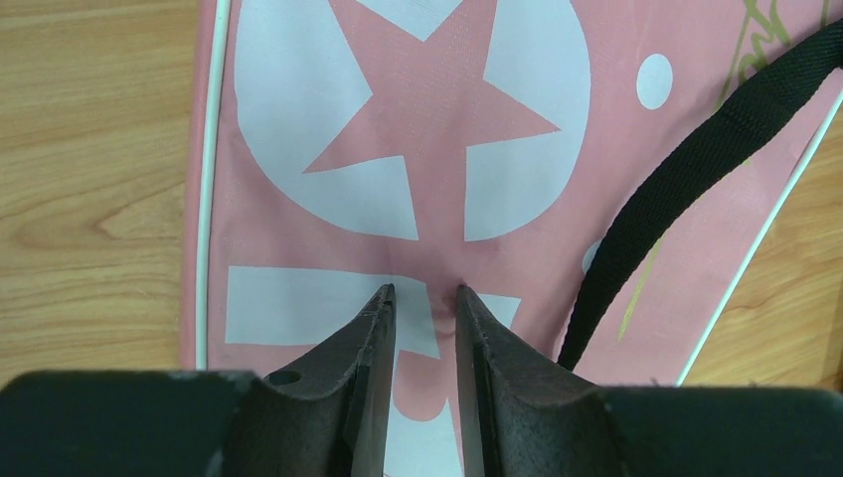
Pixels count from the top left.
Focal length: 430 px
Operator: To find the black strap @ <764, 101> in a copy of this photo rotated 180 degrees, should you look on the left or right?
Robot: Left.
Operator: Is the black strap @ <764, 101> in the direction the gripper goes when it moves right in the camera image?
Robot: Yes.
